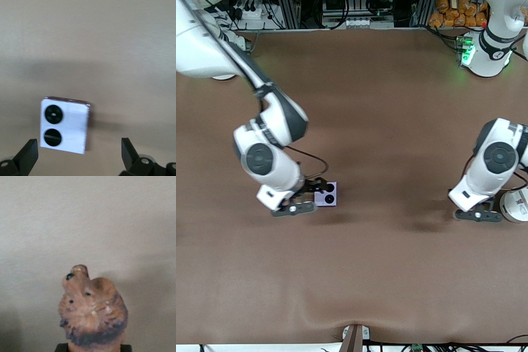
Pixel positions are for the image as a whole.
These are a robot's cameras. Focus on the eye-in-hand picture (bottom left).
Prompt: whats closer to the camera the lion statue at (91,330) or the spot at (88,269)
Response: lion statue at (91,330)

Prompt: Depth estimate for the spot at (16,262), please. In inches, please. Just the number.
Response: 8.8

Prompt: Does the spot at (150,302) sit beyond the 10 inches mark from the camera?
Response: no

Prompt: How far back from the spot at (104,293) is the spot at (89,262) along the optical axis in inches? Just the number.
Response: 3.6

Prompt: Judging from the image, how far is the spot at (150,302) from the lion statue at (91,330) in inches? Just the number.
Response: 4.1

